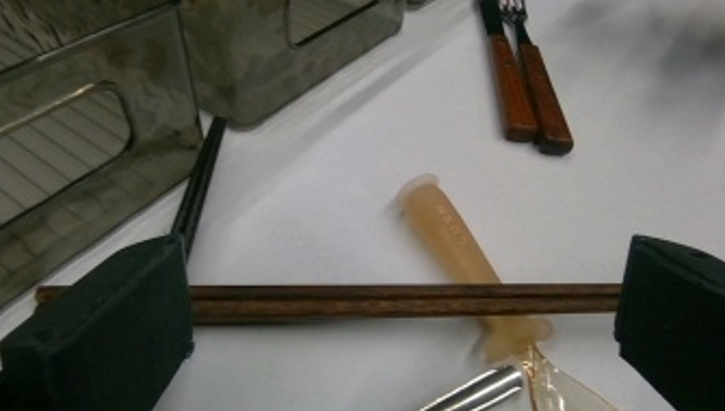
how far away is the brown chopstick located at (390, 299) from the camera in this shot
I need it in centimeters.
16.0 centimetres
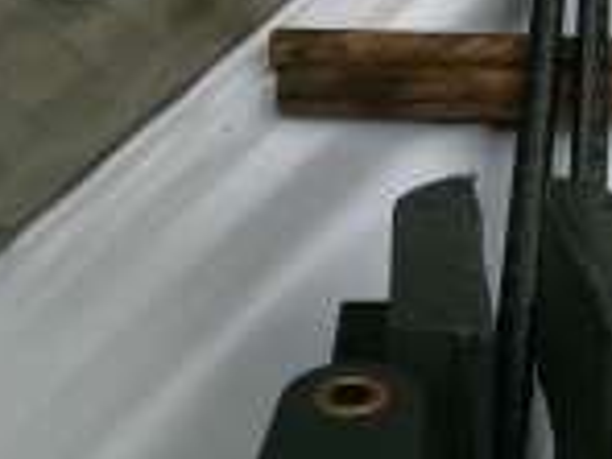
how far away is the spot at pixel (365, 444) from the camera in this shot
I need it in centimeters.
6.2 centimetres
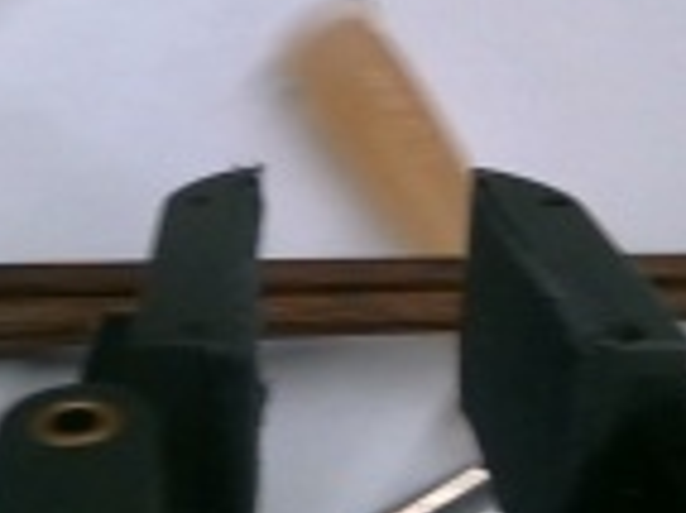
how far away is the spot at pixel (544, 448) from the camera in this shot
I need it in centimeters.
8.1 centimetres
